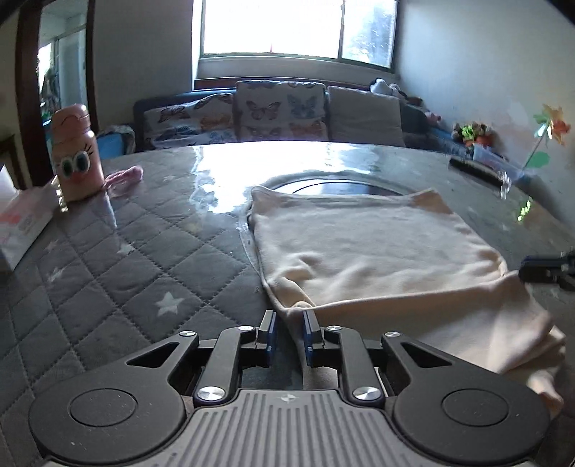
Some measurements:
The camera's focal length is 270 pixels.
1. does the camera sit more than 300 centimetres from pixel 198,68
no
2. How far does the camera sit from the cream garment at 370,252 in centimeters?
26.3
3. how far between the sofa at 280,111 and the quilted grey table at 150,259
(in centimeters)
164.5
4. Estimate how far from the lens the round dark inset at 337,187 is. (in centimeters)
38.9
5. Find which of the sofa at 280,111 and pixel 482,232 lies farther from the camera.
sofa at 280,111
